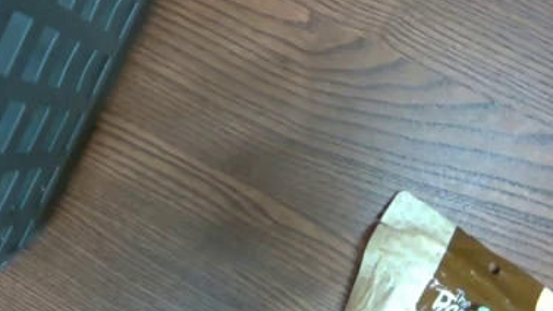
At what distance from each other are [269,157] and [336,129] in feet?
0.16

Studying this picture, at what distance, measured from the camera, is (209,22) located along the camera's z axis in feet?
1.07

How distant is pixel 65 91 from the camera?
262mm

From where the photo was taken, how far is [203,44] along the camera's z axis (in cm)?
32.8

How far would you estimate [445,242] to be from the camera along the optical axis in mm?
308

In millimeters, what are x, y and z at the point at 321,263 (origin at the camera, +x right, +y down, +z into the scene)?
(31, 73, 317)

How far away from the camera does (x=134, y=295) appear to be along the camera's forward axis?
332 millimetres

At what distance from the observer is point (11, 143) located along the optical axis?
0.758 ft

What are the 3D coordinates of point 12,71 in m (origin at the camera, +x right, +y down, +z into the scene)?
(-0.112, -0.036, 0.206)

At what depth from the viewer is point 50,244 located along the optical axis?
33.9 cm

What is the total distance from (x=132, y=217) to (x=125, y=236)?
1.5 centimetres

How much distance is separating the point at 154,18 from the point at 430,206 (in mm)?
225

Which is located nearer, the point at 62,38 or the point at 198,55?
the point at 62,38

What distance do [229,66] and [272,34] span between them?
36 millimetres

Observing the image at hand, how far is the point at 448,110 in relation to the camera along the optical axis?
1.018ft

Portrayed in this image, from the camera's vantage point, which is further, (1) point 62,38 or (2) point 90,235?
(2) point 90,235

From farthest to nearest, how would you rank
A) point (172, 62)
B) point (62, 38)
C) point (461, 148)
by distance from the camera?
point (172, 62) > point (461, 148) > point (62, 38)

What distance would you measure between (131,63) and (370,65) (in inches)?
6.42

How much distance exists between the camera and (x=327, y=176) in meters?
0.32

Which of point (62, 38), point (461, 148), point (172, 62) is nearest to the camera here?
point (62, 38)

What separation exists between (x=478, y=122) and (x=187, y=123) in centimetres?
19.4

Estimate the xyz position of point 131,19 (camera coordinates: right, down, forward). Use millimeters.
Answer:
(-91, -85, 305)
